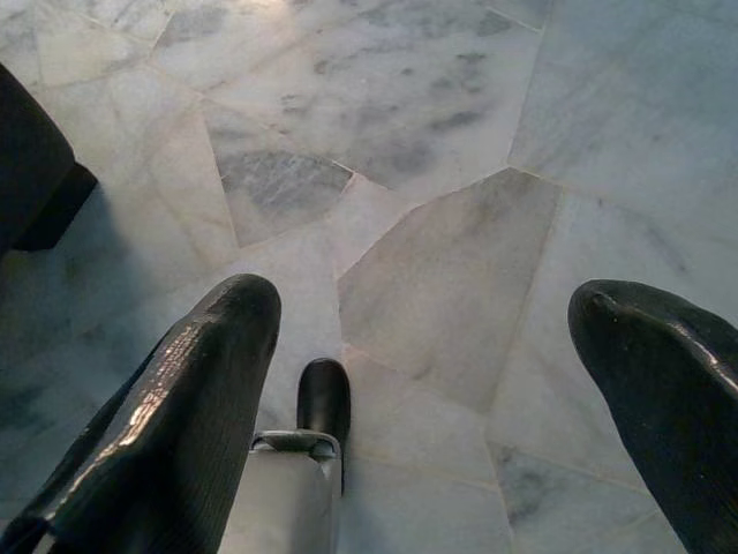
The surface at (442, 286) is at a depth of 65.2cm.
The distance between the lens and the surface at (375, 204) is 67.3cm.
Of the surface at (657, 357) and the surface at (385, 192), the one farther from the camera is the surface at (385, 192).
Of the surface at (225, 352) and the surface at (155, 199), the one in front from the camera's view is the surface at (225, 352).
The surface at (539, 488) lies at roughly 60.6cm from the camera.
